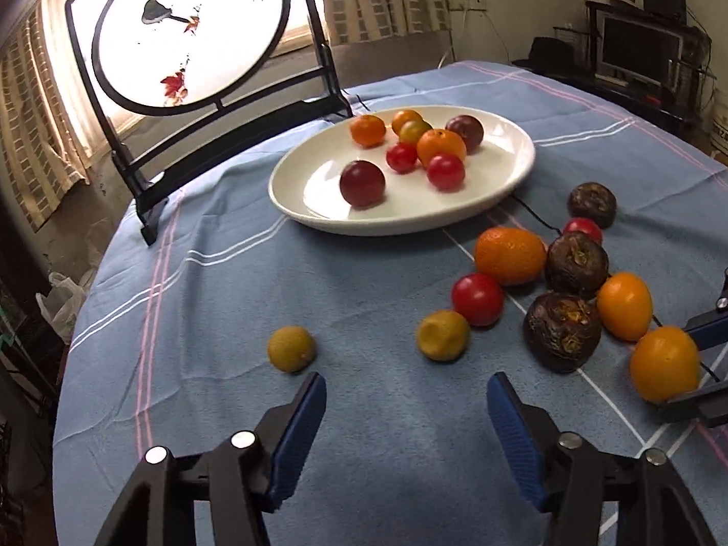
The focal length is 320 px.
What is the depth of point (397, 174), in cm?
29.0
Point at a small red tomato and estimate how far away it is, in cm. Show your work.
Pixel: (476, 294)
Edge pixels: (458, 280), (499, 317)
Size in pixels = sqrt((499 - 458)**2 + (317 - 280)**2) = 55 px
True size ~ 3.0 cm
Distance from the camera = focal length * true size / size in pixels = 320 * 3.0 / 55 = 17.5 cm
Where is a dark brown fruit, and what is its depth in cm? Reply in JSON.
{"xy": [561, 326], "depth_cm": 14.0}
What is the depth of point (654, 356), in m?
0.11
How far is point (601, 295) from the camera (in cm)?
15.3
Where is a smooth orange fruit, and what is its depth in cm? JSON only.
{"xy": [507, 255], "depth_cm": 16.7}
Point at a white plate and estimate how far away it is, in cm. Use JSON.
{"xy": [305, 193], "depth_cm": 28.5}
